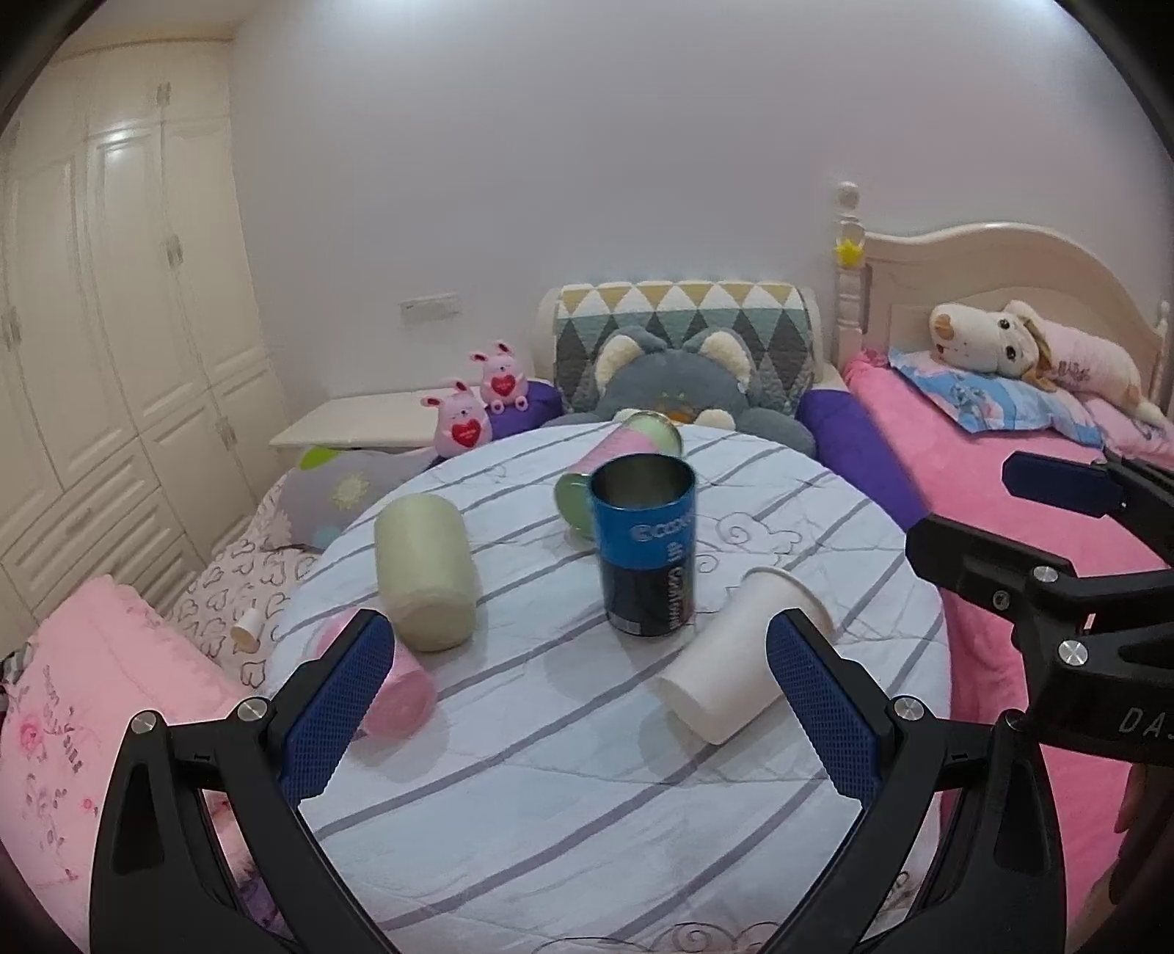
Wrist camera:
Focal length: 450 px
Seen from the camera, the pink-and-green cup located at (657, 432) lies at a depth of 41.3 cm.
Seen from the camera, the blue metal cup located at (646, 546) lies at a depth of 24.6 cm.
Seen from the camera, the small pink cup located at (400, 690) lies at a depth of 21.9 cm.
Seen from the camera, the pale green cup located at (426, 572) lies at a depth of 28.3 cm.
Seen from the camera, the round table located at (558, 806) lies at a depth of 19.2 cm.
Seen from the camera, the white paper cup located at (740, 657) lies at a depth of 20.1 cm.
The estimate for the length of the blue metal cup located at (646, 546) is 12.1 cm.
